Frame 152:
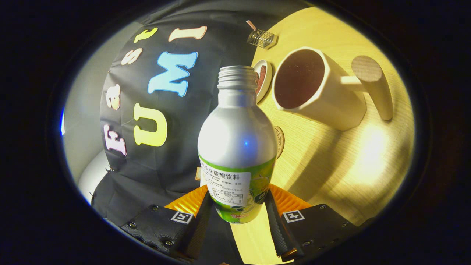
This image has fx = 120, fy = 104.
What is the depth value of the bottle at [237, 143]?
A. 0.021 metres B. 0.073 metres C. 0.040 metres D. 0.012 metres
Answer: B. 0.073 metres
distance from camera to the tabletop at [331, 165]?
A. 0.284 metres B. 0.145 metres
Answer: B. 0.145 metres
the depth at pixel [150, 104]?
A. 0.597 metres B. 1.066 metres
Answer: A. 0.597 metres
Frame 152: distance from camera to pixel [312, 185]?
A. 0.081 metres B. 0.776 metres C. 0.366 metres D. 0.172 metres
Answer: D. 0.172 metres
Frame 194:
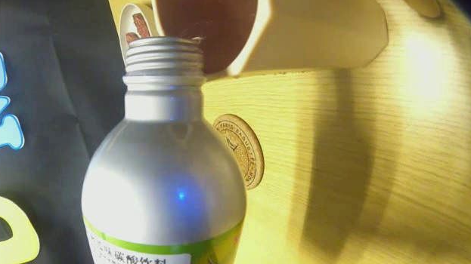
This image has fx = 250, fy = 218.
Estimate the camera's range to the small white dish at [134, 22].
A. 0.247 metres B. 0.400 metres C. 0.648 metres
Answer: B. 0.400 metres
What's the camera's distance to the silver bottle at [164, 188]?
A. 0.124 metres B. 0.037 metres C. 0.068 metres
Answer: C. 0.068 metres
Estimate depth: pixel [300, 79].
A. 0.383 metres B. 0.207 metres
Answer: B. 0.207 metres
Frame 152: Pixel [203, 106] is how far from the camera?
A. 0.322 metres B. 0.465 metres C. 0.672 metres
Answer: C. 0.672 metres
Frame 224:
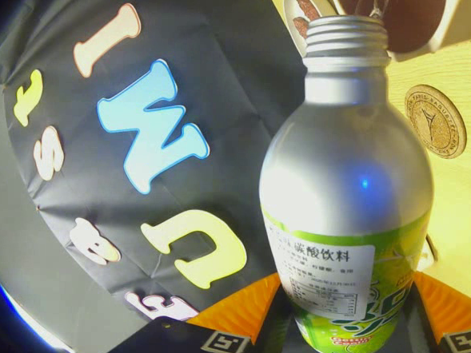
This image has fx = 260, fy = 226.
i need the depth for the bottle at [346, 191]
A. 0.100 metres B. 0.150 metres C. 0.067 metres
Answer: C. 0.067 metres
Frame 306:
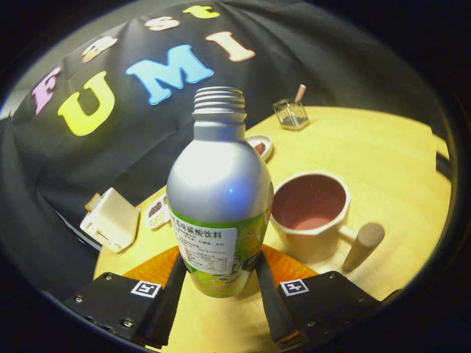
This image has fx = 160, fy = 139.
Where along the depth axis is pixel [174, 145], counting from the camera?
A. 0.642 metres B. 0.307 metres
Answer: A. 0.642 metres
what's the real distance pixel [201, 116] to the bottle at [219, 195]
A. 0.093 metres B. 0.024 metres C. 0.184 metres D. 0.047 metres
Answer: D. 0.047 metres
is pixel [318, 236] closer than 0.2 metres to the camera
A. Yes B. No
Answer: A. Yes
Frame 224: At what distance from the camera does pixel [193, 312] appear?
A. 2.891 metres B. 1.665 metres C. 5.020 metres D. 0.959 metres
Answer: D. 0.959 metres
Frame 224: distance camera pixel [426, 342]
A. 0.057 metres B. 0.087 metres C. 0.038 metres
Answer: A. 0.057 metres
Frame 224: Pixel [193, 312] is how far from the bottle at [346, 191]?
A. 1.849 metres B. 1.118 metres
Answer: B. 1.118 metres
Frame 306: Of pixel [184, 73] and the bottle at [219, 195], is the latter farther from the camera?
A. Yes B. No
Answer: B. No
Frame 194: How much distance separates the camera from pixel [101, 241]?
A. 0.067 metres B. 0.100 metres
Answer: A. 0.067 metres
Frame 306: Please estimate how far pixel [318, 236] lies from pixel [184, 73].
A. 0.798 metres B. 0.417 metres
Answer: A. 0.798 metres
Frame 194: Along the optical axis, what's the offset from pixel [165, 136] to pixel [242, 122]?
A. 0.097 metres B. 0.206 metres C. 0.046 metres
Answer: B. 0.206 metres
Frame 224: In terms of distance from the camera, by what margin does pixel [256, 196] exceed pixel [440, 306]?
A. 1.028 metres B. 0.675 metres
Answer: B. 0.675 metres
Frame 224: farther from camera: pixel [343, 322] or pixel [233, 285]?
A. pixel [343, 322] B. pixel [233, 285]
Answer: B. pixel [233, 285]
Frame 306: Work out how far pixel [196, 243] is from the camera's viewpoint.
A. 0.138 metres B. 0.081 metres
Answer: B. 0.081 metres
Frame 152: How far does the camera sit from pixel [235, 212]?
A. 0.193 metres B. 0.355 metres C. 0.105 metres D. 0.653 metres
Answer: C. 0.105 metres
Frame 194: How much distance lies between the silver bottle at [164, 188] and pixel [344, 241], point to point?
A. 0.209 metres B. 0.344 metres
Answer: A. 0.209 metres
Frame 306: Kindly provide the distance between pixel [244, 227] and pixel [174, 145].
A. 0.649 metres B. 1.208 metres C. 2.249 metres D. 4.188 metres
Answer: A. 0.649 metres
